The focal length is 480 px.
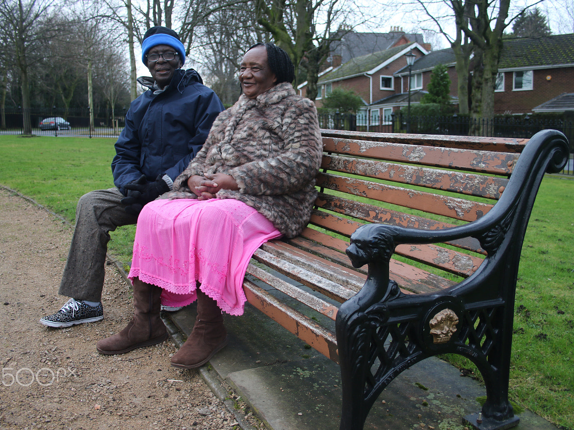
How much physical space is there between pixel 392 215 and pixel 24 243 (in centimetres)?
429

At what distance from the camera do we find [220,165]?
9.73 feet

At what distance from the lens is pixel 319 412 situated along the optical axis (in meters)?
2.08

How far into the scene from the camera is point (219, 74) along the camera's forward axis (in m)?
32.7

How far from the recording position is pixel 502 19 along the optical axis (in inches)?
663

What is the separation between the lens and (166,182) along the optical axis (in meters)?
3.23

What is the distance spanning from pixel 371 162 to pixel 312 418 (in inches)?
53.6

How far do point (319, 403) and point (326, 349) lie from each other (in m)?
0.51

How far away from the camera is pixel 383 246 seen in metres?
1.44

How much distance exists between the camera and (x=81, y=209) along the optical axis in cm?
309

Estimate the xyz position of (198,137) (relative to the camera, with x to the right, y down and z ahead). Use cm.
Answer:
(-61, -54, 332)

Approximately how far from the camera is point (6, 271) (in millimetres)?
4298

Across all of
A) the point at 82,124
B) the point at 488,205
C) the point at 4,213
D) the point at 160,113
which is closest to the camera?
the point at 488,205

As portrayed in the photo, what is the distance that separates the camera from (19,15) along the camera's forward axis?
27.1 metres

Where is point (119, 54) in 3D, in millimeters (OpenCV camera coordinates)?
(-10779, -10336, 31174)

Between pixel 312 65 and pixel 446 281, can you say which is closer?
pixel 446 281

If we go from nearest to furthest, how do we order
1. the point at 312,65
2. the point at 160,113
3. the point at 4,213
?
the point at 160,113 < the point at 4,213 < the point at 312,65

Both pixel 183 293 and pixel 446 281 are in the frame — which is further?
pixel 183 293

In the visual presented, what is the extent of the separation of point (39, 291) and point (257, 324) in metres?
1.90

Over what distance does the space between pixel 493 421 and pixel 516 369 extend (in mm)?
607

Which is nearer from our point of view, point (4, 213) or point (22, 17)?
point (4, 213)

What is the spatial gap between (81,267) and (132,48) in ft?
62.3

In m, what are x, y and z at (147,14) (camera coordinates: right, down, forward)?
(-5.28, -7.59, 18.27)
